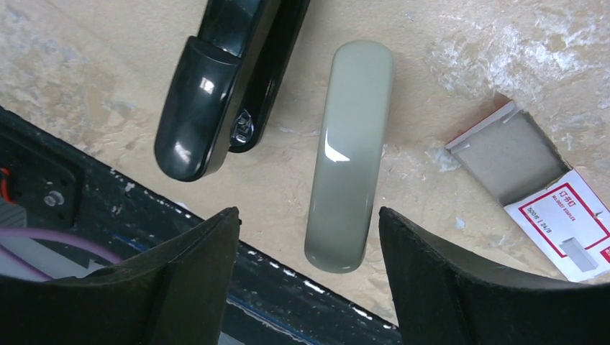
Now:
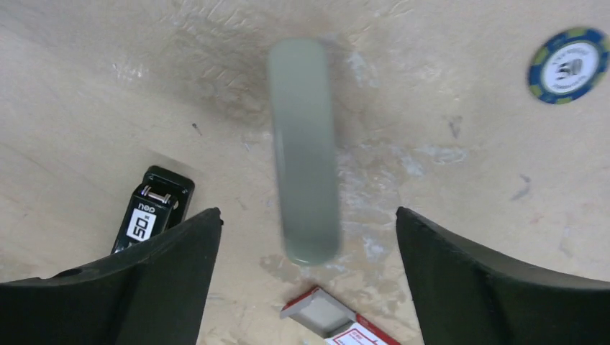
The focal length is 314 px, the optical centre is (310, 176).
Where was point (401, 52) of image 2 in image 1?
out of view
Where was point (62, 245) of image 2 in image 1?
[151, 36]
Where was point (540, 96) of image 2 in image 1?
out of view
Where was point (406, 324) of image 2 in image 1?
out of view
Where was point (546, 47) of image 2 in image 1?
out of view
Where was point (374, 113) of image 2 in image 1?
out of view
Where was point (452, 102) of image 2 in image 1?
out of view
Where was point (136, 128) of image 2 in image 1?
out of view
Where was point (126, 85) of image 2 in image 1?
out of view
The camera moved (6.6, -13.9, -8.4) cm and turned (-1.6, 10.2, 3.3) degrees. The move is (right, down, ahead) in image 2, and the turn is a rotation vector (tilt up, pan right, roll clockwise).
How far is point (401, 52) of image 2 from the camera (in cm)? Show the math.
In image 1: out of view, so can't triangulate
Estimated depth ≈ 17.0 cm
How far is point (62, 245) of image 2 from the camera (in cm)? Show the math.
In image 1: (151, 36)
Lens distortion: small
Without the rotation = (151, 36) rotated by (1.6, -10.2, -3.3) degrees = (60, 20)
Disparity in y = 20 − 245 = -225 px
Pixels from centre = 20 − 176 = -156 px
Depth = (focal length × move down − pixels from centre × move ahead) / disparity = (314 × (-13.9) − (-156) × (-8.4)) / (-225) = (-4364.6 − 1310.4) / (-225) = -5675 / (-225) = 25.2 cm
